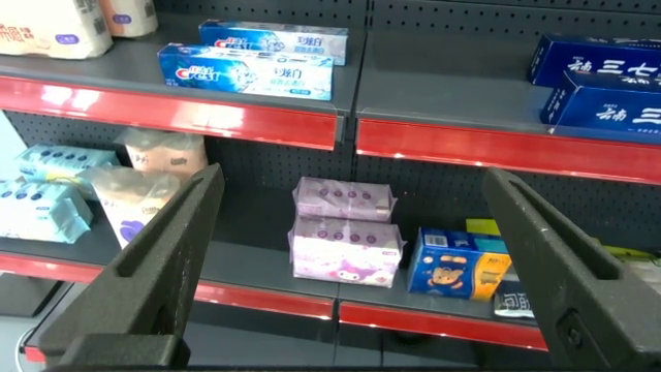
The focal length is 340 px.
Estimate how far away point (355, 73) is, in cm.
45.2
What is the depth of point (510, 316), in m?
0.620
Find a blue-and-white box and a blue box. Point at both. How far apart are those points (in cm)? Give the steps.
Blue-and-white box: pixel (225, 34), depth ≈ 44.9 cm
Blue box: pixel (627, 57), depth ≈ 40.3 cm
Difference in the image plane ≈ 50.5 cm
Depth difference = 44.9 - 40.3 = 4.6 cm
Distance = sqrt(difference in the image plane^2 + depth difference^2) = sqrt(50.5^2 + 4.6^2) = 50.7 cm
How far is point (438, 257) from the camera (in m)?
0.586
